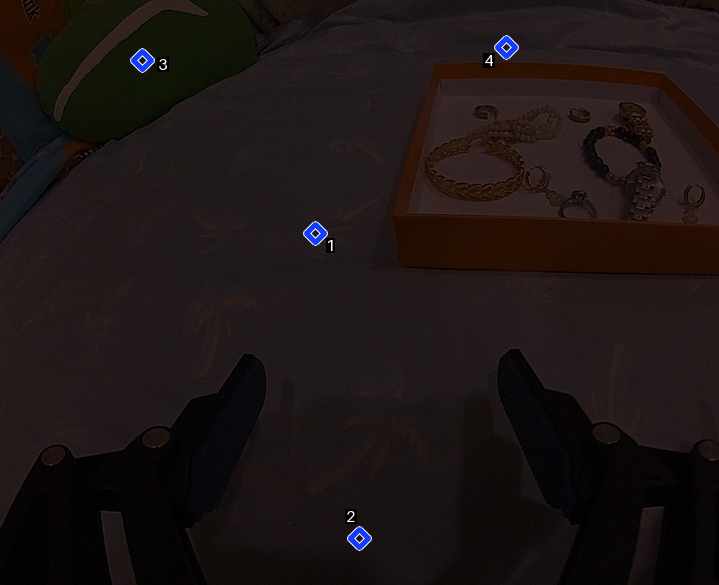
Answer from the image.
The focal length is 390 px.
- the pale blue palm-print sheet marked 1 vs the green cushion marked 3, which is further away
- the green cushion
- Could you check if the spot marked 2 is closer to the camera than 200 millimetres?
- yes
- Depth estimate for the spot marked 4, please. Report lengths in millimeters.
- 372 millimetres
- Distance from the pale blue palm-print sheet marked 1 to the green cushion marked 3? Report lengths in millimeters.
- 446 millimetres
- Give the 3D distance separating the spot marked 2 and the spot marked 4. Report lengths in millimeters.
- 480 millimetres
